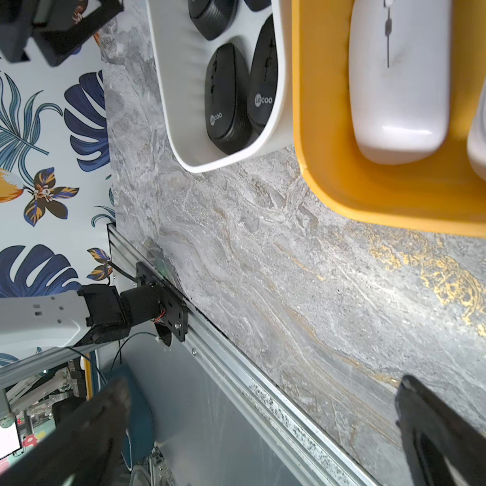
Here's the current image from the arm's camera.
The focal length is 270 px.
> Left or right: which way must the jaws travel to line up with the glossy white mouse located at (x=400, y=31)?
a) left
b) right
b
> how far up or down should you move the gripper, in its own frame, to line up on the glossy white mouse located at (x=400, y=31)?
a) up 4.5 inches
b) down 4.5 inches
a
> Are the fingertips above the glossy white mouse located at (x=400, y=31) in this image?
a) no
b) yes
a
